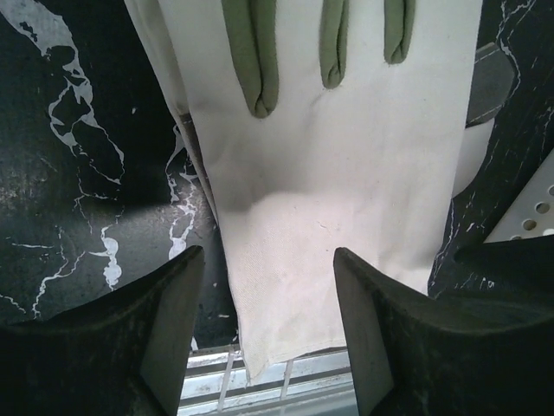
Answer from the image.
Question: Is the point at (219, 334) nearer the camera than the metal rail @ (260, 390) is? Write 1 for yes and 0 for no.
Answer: 1

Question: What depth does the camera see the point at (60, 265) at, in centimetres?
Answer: Roughly 16.4 centimetres.

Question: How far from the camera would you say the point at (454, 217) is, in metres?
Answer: Roughly 0.254 metres.

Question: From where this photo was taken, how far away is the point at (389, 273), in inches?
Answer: It's 8.1 inches away.

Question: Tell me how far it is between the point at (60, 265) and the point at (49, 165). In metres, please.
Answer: roughly 0.051 metres

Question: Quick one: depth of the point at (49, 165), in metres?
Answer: Its depth is about 0.144 metres.

